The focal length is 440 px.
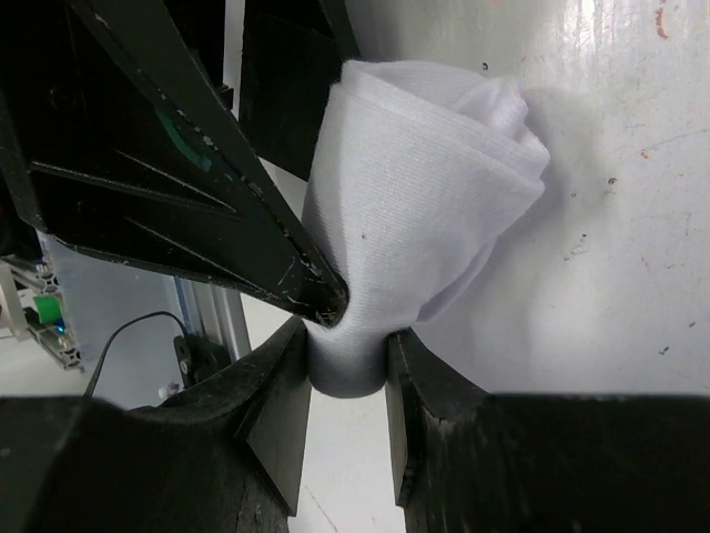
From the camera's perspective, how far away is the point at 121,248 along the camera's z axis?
0.12 m

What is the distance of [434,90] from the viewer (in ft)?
0.33

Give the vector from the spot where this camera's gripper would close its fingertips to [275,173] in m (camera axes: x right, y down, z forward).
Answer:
(-0.036, -0.061, 0.057)

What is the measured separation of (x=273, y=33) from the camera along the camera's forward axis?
137 millimetres

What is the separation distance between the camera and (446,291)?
0.13m

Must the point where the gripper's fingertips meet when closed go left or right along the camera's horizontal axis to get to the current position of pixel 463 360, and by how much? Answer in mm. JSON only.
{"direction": "right", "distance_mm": 42}

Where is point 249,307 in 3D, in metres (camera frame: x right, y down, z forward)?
(-0.069, 0.026, 0.263)

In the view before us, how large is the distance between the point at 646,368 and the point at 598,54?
0.08 m

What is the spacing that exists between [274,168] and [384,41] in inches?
3.16

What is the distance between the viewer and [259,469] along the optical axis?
0.232 feet

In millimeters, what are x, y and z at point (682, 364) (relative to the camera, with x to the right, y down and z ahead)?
(83, 26, 112)

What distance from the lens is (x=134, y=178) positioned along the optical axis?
10.3 centimetres

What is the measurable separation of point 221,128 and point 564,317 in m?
0.11

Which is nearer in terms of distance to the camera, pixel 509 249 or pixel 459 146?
pixel 459 146

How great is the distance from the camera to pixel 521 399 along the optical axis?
3.4 cm

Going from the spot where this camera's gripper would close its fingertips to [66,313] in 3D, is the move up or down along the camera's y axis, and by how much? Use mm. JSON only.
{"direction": "down", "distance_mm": 57}

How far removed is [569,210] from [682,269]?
1.21 inches

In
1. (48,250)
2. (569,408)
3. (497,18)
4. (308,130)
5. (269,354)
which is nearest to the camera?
(569,408)

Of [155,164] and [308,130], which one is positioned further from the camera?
[308,130]

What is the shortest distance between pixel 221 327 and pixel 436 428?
273mm

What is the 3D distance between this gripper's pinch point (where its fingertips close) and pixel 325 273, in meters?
0.05

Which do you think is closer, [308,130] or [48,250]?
[308,130]

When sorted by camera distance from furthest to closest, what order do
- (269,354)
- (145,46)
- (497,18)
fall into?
1. (497,18)
2. (269,354)
3. (145,46)

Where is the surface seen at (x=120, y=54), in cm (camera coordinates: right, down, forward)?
(-4.5, -3.8, 7.9)

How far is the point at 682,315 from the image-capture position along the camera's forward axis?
109mm

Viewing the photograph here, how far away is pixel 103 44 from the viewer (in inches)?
3.09

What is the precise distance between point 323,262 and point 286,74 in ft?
0.24
